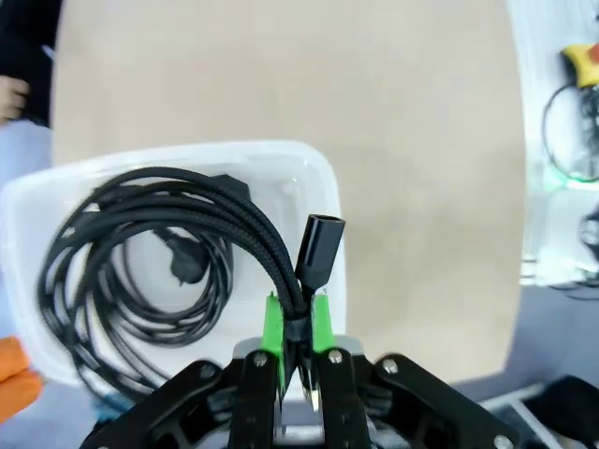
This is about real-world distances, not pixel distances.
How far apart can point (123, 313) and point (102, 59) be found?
0.994 feet

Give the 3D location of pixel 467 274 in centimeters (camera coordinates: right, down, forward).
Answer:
(20.5, 5.4, 37.6)

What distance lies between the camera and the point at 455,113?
344 mm

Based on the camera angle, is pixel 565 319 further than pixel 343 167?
Yes

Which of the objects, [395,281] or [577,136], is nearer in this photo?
[395,281]

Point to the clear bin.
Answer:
(323,200)

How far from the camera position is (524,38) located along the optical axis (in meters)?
0.457

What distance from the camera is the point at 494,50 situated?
1.082 ft

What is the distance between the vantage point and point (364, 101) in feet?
1.120

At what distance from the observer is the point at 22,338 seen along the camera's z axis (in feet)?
0.850

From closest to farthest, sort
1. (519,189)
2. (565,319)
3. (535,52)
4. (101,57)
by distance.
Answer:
(101,57), (519,189), (535,52), (565,319)

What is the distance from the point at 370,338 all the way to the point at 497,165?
10.22 inches

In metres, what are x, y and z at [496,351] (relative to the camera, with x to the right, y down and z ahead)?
(0.276, 0.169, 0.397)

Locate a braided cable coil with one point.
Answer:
(220, 213)

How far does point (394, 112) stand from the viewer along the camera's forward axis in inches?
13.53

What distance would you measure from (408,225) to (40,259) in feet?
1.357

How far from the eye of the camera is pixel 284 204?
356 mm

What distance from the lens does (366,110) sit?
343 millimetres

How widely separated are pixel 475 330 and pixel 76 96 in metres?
0.588
